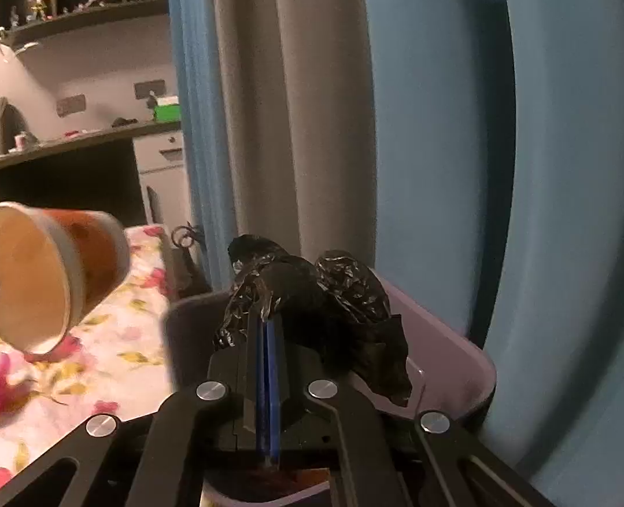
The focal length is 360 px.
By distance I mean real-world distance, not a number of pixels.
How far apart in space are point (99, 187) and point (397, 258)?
1469 mm

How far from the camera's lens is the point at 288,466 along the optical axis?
0.225 ft

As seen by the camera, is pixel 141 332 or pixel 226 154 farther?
pixel 226 154

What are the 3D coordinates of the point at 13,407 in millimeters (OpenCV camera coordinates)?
(-277, 156, 229)

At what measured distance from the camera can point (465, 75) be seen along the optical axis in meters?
0.218

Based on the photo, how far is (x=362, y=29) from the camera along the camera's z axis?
0.317 meters

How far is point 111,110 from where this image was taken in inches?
63.92

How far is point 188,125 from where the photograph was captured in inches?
45.16

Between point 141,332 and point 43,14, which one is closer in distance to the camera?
point 141,332

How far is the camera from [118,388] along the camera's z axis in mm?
281

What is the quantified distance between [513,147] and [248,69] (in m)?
0.345

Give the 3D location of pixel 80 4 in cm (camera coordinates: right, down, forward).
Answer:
(-110.3, -123.9, 116.7)

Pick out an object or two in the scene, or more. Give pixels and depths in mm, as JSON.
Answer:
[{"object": "crumpled black bag", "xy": [312, 295], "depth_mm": 133}, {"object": "purple bin", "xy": [468, 364], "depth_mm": 275}]

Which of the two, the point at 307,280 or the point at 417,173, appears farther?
the point at 417,173

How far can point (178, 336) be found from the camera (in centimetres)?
31.5

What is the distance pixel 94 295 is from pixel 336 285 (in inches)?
4.57

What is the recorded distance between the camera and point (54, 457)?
0.050 meters

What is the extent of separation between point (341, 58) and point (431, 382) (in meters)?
0.339
